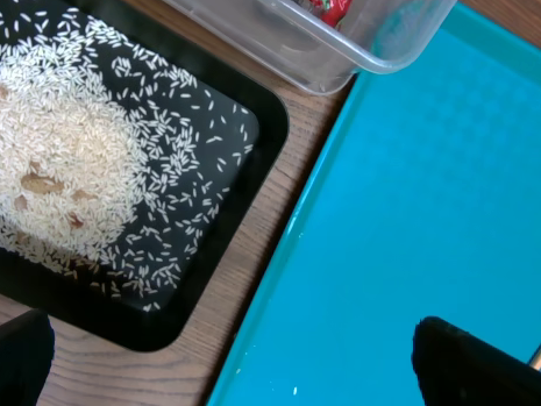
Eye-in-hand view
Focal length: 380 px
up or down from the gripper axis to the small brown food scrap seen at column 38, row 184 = down
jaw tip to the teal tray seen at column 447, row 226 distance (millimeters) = 267
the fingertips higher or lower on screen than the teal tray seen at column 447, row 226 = lower
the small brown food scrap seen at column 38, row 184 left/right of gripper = left
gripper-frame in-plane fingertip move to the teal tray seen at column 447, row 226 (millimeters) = 170 right and 81 down
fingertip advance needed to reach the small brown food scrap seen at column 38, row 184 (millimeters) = 159
